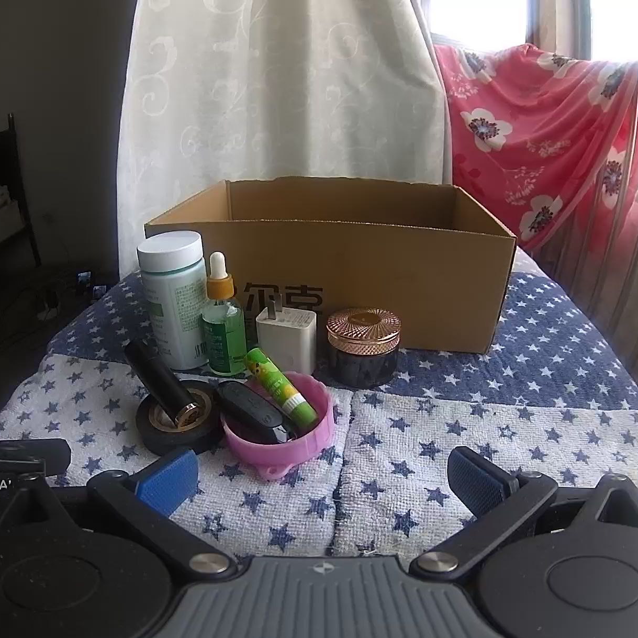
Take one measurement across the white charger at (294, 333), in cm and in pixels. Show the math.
Physical size ≈ 4.4 cm
Edges: (257, 332), (316, 334)
Size in pixels = sqrt((316 - 257)^2 + (334 - 332)^2) = 59 px
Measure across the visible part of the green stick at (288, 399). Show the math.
Physical size ≈ 6.7 cm
Edges: (249, 350), (312, 428)
Size in pixels = sqrt((312 - 249)^2 + (428 - 350)^2) = 100 px
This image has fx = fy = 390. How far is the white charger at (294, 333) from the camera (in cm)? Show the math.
Depth = focal length * physical size / size in pixels = 390 * 4.4 / 59 = 29.1 cm
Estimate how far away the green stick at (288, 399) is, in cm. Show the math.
Depth = focal length * physical size / size in pixels = 390 * 6.7 / 100 = 26.1 cm
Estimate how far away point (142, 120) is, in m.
0.462
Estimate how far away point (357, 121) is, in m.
1.022
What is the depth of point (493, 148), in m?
1.225
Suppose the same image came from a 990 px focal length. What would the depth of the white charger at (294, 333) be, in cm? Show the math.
Depth = focal length * physical size / size in pixels = 990 * 4.4 / 59 = 73.8 cm
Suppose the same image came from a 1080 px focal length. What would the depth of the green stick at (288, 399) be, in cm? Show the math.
Depth = focal length * physical size / size in pixels = 1080 * 6.7 / 100 = 72.4 cm
